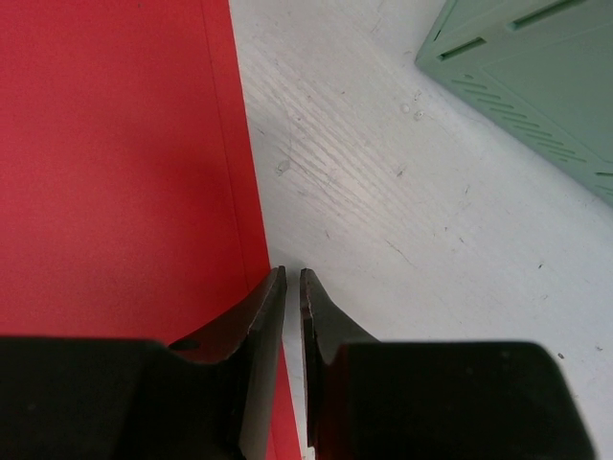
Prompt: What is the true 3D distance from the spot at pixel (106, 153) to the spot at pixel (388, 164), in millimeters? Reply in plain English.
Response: As the crow flies, the spot at pixel (106, 153) to the spot at pixel (388, 164) is 101 mm.

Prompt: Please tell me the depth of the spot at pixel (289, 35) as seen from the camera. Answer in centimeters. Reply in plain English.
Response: Looking through the camera, the spot at pixel (289, 35) is about 12.9 cm away.

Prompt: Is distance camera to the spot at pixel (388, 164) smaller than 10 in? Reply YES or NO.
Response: YES.

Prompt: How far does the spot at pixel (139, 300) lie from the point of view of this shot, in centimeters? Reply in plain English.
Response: From where the picture was taken, the spot at pixel (139, 300) is about 13.8 cm away.

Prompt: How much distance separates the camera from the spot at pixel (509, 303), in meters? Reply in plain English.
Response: The spot at pixel (509, 303) appears at a camera distance of 0.170 m.

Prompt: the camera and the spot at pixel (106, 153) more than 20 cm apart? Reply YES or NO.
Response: NO.

